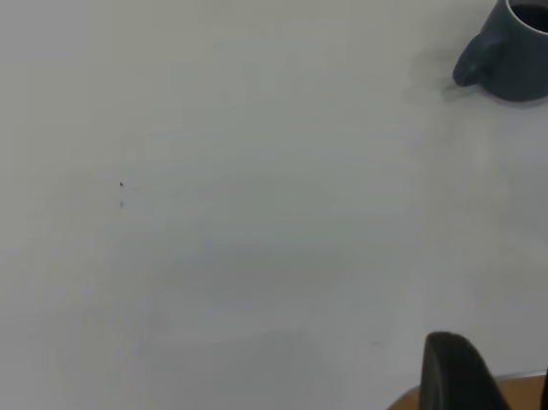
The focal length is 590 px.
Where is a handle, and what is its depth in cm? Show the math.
Location: (482, 50)
Edges: (457, 84), (497, 31)
Size in the image = √((497 − 457)² + (84 − 31)²) = 66 px
Physical size ≈ 6.0 cm
Depth = focal length × physical size ÷ size in the image = 590 × 6.0 ÷ 66 = 53.6 cm
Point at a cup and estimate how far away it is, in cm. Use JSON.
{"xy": [525, 52], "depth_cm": 52.0}
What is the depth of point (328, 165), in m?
0.545
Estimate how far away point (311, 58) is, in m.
0.601
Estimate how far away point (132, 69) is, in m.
0.596
